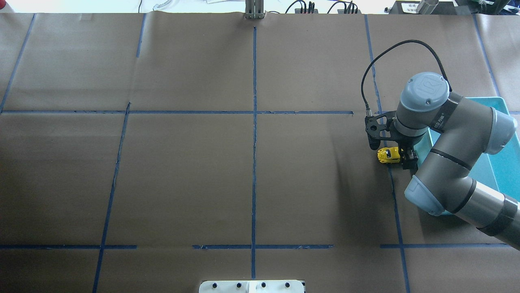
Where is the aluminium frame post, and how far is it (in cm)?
(254, 9), 99.3 cm
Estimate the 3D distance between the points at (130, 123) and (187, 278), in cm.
49.0
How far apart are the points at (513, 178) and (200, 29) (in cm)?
106.4
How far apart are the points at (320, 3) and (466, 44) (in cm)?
56.7
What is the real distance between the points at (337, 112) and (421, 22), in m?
0.50
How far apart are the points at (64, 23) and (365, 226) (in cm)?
121.1
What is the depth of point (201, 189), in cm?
81.2
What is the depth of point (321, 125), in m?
0.89
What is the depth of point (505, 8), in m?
1.14
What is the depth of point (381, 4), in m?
1.20
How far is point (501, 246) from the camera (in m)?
0.76
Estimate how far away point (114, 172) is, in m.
0.82
